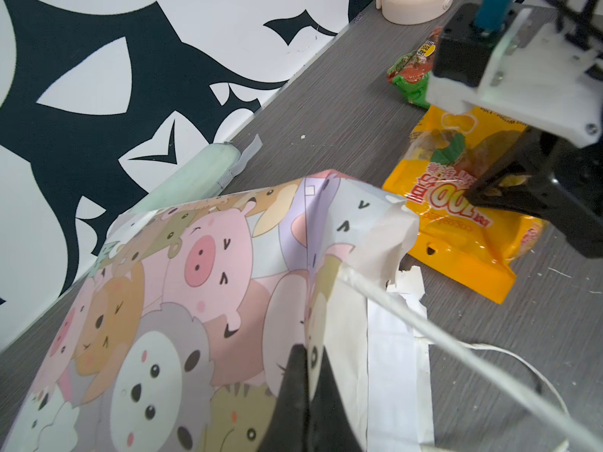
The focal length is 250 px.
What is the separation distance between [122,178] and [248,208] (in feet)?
1.07

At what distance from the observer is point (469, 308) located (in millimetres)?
238

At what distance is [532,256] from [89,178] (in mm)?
533

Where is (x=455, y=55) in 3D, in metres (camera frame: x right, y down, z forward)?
(0.089, -0.092, 0.141)

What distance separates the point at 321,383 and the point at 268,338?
47 millimetres

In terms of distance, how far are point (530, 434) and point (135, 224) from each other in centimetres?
35.3

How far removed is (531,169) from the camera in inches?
6.06

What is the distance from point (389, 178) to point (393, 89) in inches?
8.09

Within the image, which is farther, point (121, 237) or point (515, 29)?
point (121, 237)

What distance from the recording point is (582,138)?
121mm

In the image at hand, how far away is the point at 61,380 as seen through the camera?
17.9cm

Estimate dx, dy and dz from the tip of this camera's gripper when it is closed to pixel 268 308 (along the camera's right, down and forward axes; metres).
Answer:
(-0.016, -0.011, 0.026)

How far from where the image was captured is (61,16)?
0.26 m

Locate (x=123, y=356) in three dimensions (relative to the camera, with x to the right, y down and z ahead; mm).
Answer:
(-108, 74, 159)

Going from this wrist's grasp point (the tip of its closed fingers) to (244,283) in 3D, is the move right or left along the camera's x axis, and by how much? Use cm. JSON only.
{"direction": "left", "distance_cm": 3.0}

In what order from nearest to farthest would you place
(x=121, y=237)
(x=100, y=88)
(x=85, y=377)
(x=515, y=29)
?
1. (x=515, y=29)
2. (x=85, y=377)
3. (x=121, y=237)
4. (x=100, y=88)

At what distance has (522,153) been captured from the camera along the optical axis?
156 millimetres

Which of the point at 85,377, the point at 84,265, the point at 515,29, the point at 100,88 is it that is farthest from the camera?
the point at 84,265

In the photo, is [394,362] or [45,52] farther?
[45,52]

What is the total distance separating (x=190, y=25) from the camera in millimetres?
336

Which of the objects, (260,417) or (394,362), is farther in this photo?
(394,362)

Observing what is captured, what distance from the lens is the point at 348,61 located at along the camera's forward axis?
43.6 cm

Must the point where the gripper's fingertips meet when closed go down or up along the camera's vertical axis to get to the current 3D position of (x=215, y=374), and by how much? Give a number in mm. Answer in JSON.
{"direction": "down", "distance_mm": 19}

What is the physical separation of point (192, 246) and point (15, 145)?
0.962 feet

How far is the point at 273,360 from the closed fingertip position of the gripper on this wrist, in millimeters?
21

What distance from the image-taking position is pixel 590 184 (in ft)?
0.41

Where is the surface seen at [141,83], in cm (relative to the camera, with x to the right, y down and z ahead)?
(-21.3, -17.8, 33.4)
